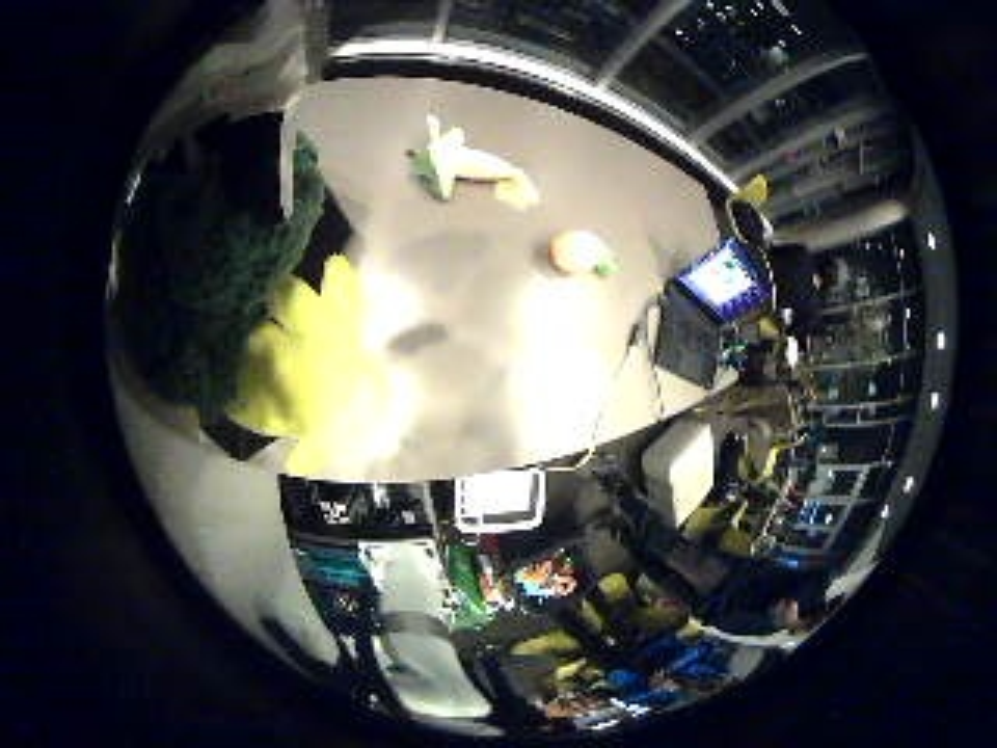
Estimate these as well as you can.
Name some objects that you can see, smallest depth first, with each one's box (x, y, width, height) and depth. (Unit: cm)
banana plush toy: [414, 115, 125, 94], 37.2 cm
orange peach toy: [548, 231, 69, 46], 42.1 cm
laptop: [654, 240, 119, 150], 55.7 cm

